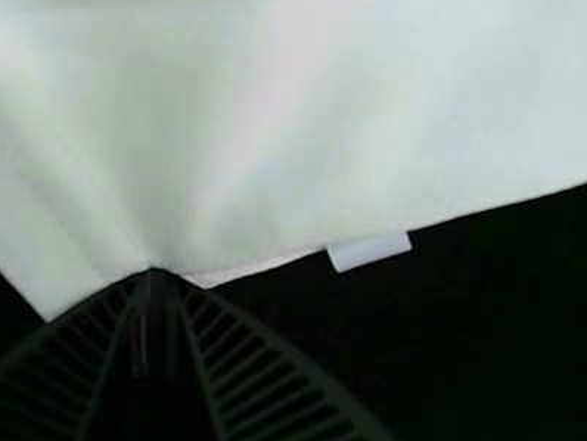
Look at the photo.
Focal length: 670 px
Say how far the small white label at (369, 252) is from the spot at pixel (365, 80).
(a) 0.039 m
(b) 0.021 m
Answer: (a)
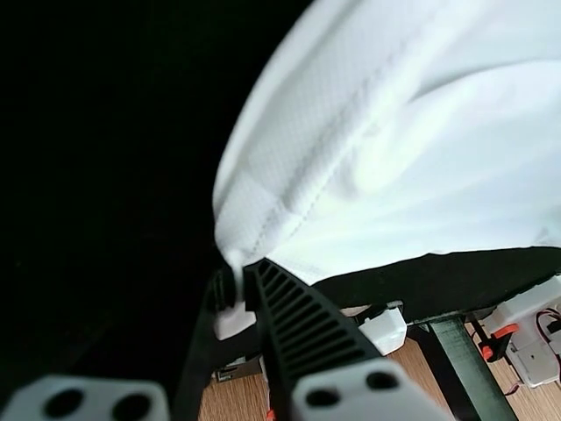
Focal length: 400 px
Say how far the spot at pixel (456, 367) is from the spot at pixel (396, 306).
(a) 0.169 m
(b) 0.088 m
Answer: (b)
